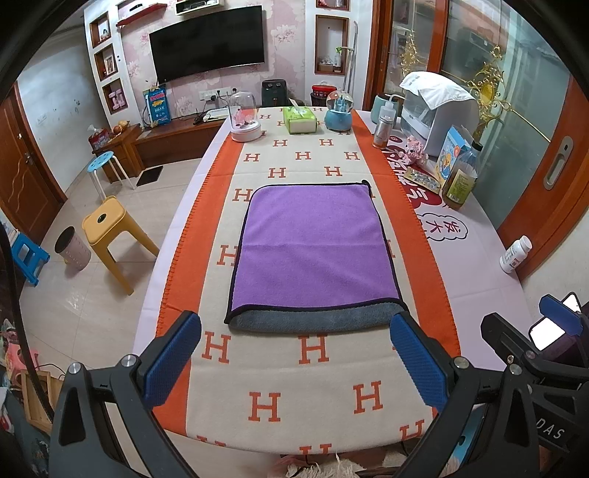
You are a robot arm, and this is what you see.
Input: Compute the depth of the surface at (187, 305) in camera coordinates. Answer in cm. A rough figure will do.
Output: 36 cm
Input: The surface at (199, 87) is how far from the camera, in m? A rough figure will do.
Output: 1.69 m
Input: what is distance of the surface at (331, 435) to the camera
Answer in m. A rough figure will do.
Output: 0.23 m
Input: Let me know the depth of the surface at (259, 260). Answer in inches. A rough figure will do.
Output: 16 in
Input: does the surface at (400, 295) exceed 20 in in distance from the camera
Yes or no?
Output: no
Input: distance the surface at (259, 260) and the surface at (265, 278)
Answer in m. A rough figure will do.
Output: 0.04 m
